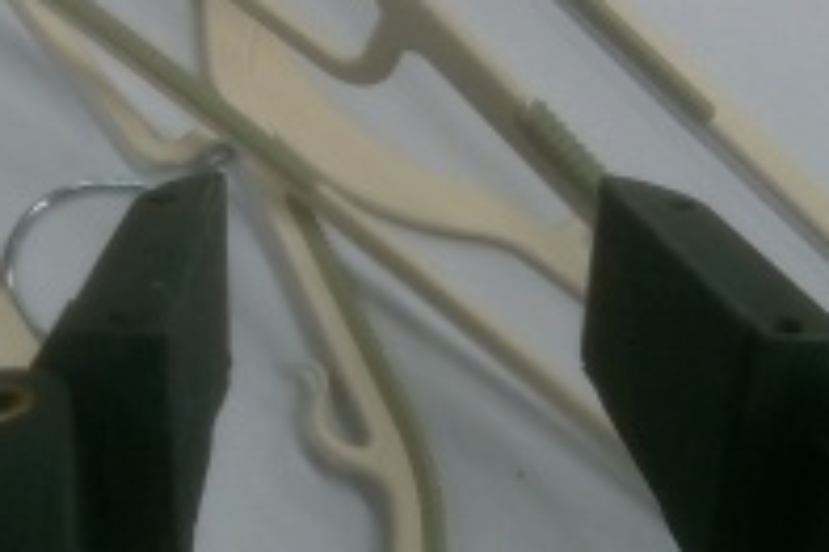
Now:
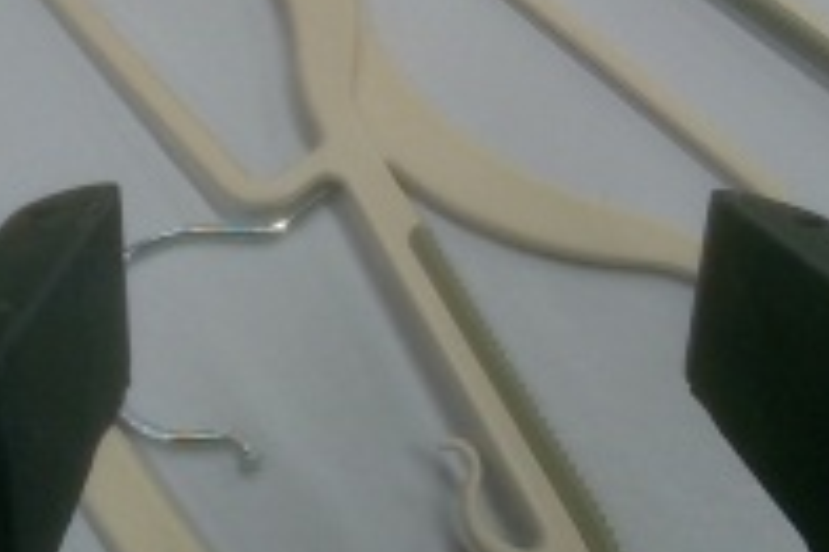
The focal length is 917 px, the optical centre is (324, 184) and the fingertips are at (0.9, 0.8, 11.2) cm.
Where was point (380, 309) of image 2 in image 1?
[259, 256]
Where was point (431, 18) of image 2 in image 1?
[324, 9]
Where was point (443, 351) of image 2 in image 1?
[308, 293]
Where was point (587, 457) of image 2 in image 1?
[415, 380]
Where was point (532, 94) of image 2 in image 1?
[404, 83]
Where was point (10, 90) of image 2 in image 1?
out of view
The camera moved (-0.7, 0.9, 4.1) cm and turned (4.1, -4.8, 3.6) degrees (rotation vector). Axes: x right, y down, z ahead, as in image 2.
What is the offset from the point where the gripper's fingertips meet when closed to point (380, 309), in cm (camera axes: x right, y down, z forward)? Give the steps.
In image 1: (259, 256)
Lens distortion: small
With the camera's turn undone = (259, 256) rotated by (-4.1, 4.8, -3.6) degrees = (342, 324)
Disparity in x = 342 - 380 = -38 px
Pixels from centre = 342 - 324 = 18 px
Depth = (focal length * move right - pixels from centre * move ahead) / disparity = (917 * (-0.7) - 18 * 4.1) / (-38) = (-641.9 - 73.8) / (-38) = -715.7 / (-38) = 18.8 cm
Right of the camera = (x - centre x) * depth / focal length = (380 - 324) * 18.8 / 917 = 1.1 cm
Down from the camera = (y - centre y) * depth / focal length = (309 - 184) * 18.8 / 917 = 2.6 cm
From the fingertips = (right, down, depth) - fingertips = (1.1, 2.6, 18.8) - (0.9, 0.8, 11.2) = (0.2, 1.8, 7.6) cm
Would closing now pinch that exact spot? no
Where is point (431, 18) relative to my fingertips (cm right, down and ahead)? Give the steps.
In image 1: (324, 9)
Lens distortion: small
With the camera's turn undone = (324, 9) rotated by (-4.1, 4.8, -3.6) degrees = (392, 74)
Disparity in y = 74 - 18 = 56 px
Pixels from centre = 74 - 184 = -110 px
Depth = (focal length * move down - pixels from centre * move ahead) / disparity = (917 * 0.9 - (-110) * 4.1) / 56 = (825.3 - (-451)) / 56 = 1276.3 / 56 = 22.8 cm
Right of the camera = (x - centre x) * depth / focal length = (431 - 324) * 22.8 / 917 = 2.7 cm
Down from the camera = (y - centre y) * depth / focal length = (18 - 184) * 22.8 / 917 = -4.1 cm
From the fingertips = (right, down, depth) - fingertips = (2.7, -4.1, 22.8) - (0.9, 0.8, 11.2) = (1.8, -4.9, 11.6) cm
Would closing now pinch that exact spot? no
